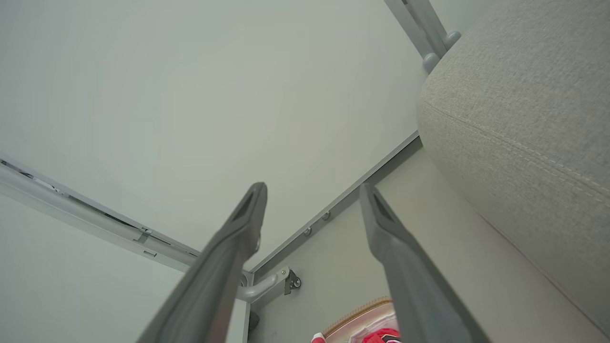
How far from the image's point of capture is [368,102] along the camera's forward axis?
0.641 meters

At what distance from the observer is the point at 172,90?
570mm

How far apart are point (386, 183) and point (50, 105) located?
3.128ft

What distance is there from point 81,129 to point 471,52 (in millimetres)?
848

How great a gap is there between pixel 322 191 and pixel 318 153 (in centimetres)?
14.4

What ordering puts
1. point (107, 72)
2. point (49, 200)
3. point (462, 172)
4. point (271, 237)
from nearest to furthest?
point (462, 172), point (107, 72), point (49, 200), point (271, 237)

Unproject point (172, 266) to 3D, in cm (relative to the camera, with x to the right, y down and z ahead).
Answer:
(-41.3, 29.9, 71.8)

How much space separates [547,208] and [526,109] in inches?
3.54

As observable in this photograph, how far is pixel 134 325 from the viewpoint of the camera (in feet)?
1.800

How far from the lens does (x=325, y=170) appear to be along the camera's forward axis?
73.8cm

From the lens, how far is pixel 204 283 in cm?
6.3

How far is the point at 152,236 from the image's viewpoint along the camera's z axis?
0.785 metres

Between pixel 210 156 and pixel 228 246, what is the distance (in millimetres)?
652

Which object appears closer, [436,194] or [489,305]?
[489,305]

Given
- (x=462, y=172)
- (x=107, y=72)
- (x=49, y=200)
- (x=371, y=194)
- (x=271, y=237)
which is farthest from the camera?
(x=271, y=237)

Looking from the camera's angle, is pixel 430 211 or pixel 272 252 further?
pixel 272 252

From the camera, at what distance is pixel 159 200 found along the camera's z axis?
0.731 meters

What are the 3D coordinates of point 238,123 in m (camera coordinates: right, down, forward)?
(-0.181, -0.130, 0.636)

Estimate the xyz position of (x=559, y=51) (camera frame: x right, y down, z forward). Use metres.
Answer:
(0.230, -0.108, 0.195)

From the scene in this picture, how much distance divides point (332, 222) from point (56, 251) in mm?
779

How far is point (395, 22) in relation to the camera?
0.549 metres

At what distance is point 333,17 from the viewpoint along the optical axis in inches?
21.02

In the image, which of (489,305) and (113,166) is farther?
(113,166)
